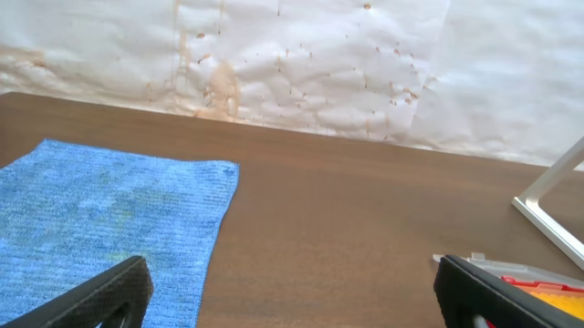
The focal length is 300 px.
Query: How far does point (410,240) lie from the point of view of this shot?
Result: It's about 15.0 in away.
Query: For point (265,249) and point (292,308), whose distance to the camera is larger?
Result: That would be point (265,249).
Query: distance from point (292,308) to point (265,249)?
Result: Just about 3.0 in.
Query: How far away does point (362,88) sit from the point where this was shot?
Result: Roughly 23.3 in from the viewpoint.
